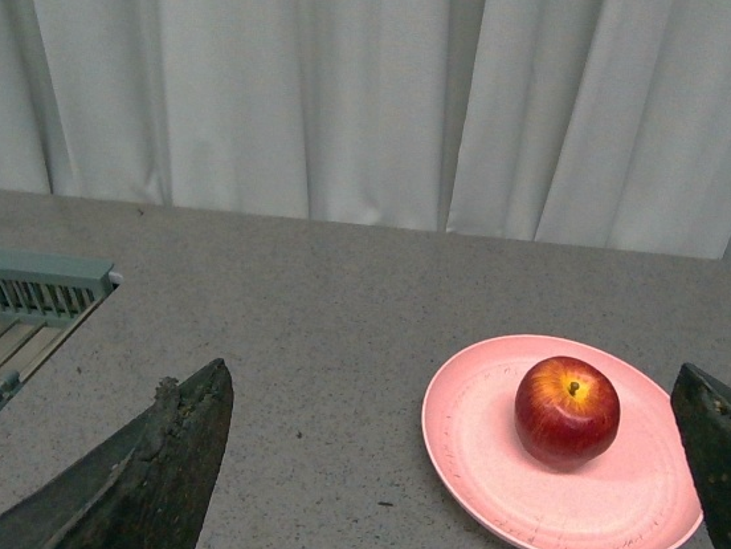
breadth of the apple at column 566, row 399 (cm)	7.5
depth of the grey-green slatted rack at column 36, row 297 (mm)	652
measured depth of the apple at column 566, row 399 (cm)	38.8
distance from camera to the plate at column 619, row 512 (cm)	39.0
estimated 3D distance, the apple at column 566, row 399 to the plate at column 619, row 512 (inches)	3.7
